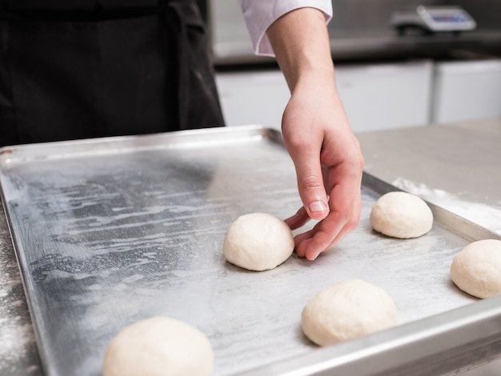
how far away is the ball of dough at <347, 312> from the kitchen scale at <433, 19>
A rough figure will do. roughly 1.5 m
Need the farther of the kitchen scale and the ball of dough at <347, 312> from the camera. the kitchen scale
